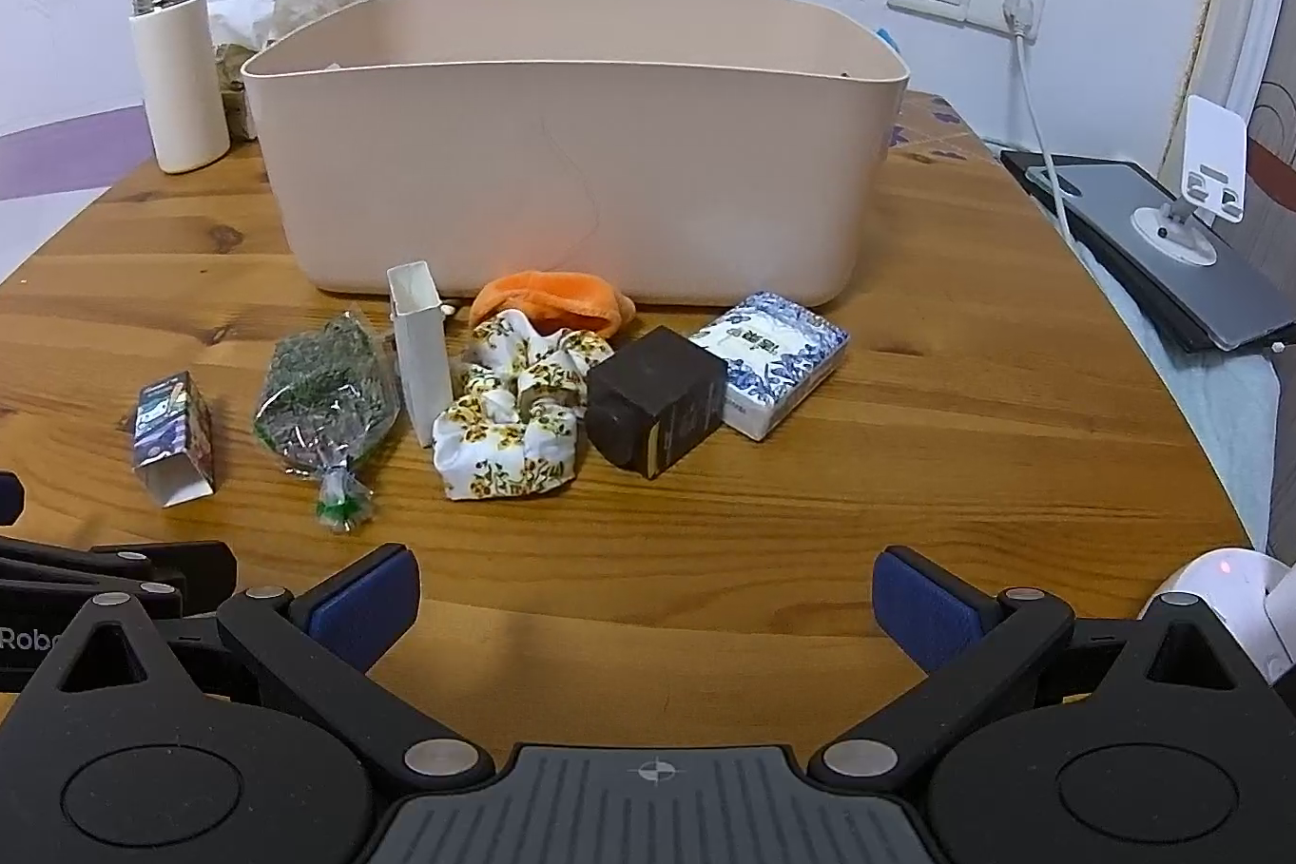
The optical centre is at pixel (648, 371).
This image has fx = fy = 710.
**With the camera at the origin and axes x right, y down, z forward, what are the coordinates of the floral scrunchie in m?**
[-0.049, 0.011, 0.243]

**What is the position of the blue-and-white tissue pack expressed in the camera frame? Axes: x right, y down, z forward. Answer in m.**
[0.044, -0.011, 0.266]

